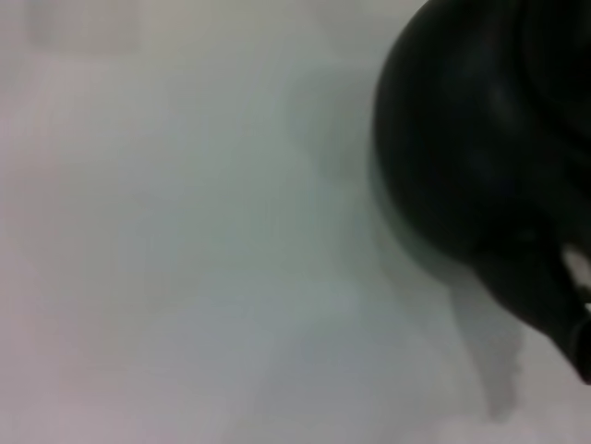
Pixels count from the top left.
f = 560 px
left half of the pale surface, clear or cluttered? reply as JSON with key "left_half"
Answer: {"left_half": "clear"}
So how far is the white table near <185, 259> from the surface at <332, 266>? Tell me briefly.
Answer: Just about 6.0 centimetres.
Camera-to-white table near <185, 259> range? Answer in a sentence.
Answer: That's 21.5 centimetres.
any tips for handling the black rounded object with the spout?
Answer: Move in slowly and avoid knocking the spout or tipping it over.
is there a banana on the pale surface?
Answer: No, there's no banana in view.
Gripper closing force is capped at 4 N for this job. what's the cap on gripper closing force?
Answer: The gripper closing force is capped at 4 N.
